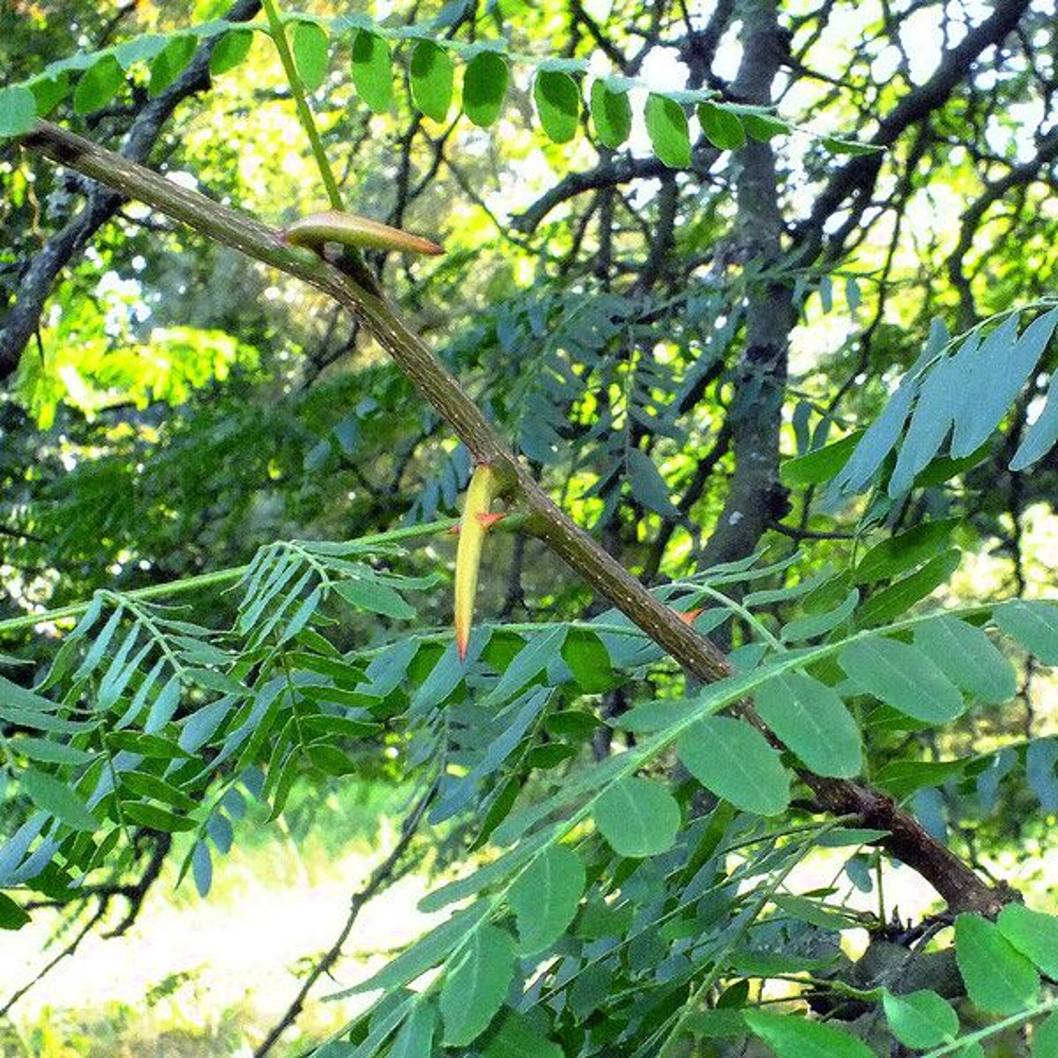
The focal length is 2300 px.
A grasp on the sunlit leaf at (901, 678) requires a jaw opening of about 0.4 inches.
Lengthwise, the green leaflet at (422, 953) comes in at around 1.2 inches.
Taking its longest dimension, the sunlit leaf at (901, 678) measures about 1.0 inches.
